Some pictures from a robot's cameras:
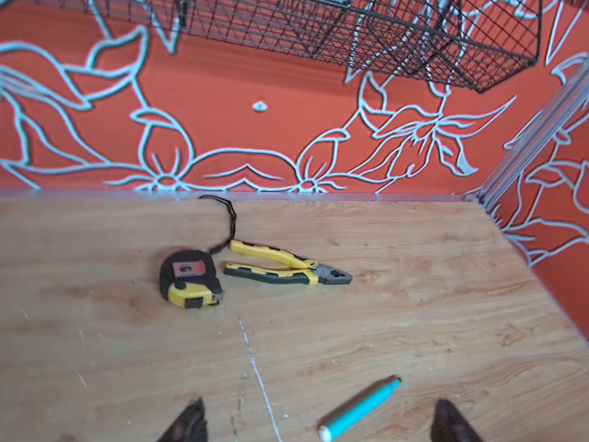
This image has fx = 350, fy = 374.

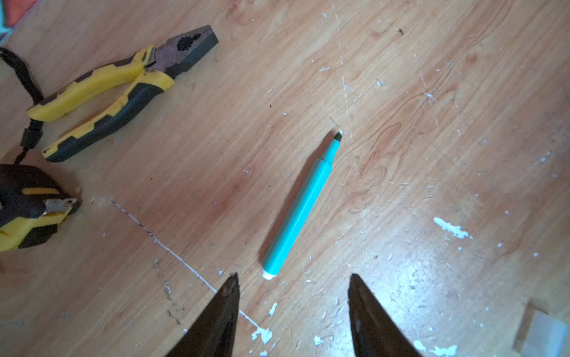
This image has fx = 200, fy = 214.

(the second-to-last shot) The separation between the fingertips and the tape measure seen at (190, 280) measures 333 mm.
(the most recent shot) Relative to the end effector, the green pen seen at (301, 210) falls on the right.
